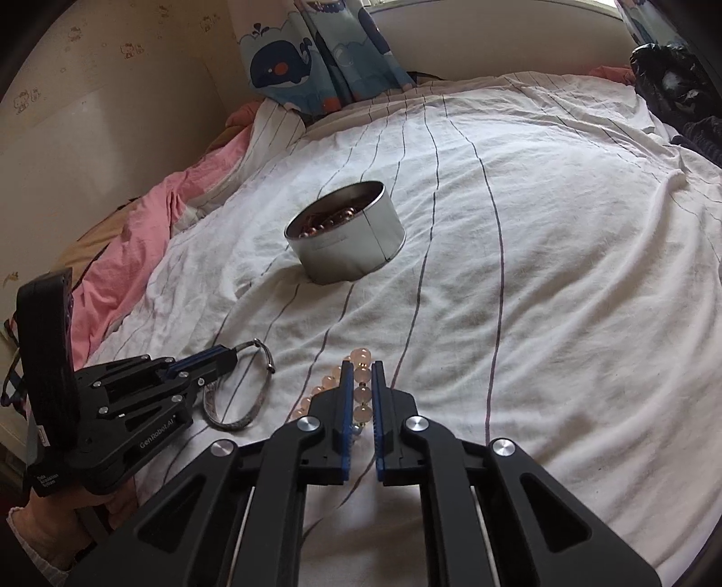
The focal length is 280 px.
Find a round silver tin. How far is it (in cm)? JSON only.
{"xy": [357, 247], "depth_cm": 20.7}
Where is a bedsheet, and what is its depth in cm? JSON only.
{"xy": [545, 306], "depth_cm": 13.5}
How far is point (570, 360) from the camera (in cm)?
10.3
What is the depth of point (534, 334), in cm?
12.9
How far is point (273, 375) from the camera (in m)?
0.17
